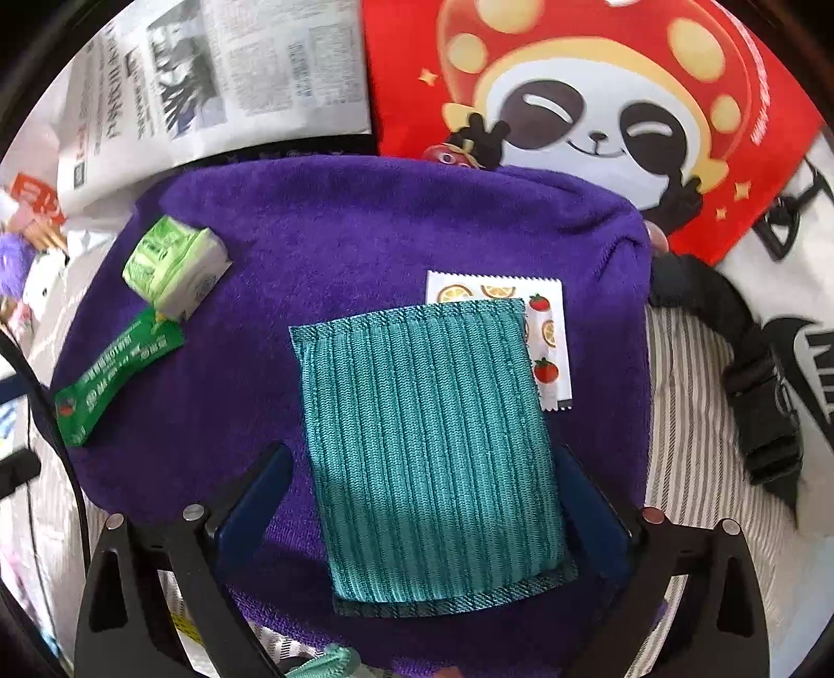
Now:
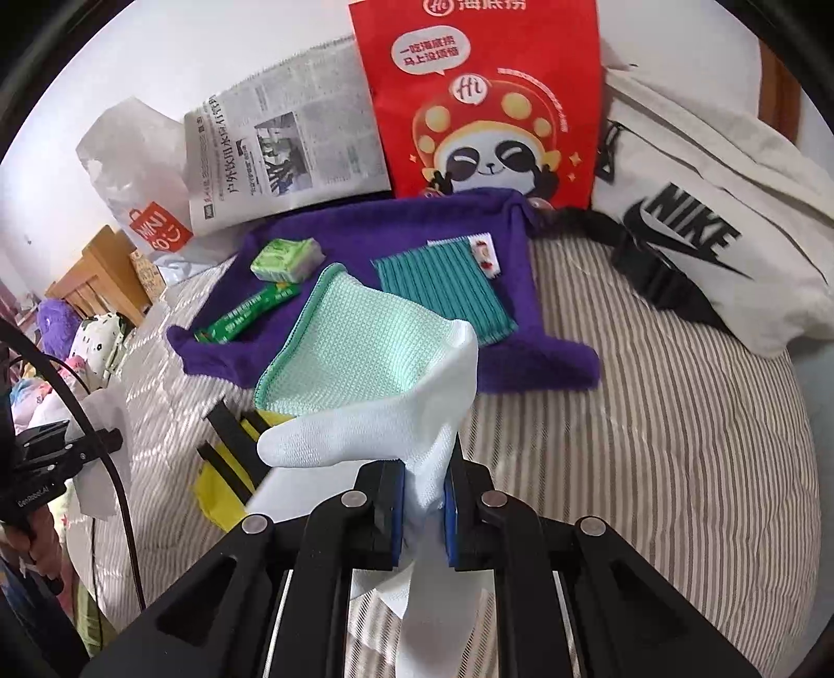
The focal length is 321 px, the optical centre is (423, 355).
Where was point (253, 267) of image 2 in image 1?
[125, 275]
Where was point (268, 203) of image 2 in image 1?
[162, 150]
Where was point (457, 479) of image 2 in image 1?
on the gripper
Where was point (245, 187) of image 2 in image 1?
[131, 127]
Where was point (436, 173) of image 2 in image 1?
[473, 119]
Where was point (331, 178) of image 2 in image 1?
[257, 105]
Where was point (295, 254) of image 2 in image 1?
[175, 265]
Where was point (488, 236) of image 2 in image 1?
[557, 289]
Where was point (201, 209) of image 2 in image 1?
[71, 173]
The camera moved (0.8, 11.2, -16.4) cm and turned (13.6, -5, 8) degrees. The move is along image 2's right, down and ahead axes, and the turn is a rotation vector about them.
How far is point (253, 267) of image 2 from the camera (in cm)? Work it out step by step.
Same point in image 1: (125, 275)
Lens distortion: too large to triangulate
Depth: about 32.4 cm
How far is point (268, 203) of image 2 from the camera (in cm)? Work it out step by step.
Same point in image 1: (162, 150)
Lens distortion: too large to triangulate
Depth: about 34.3 cm
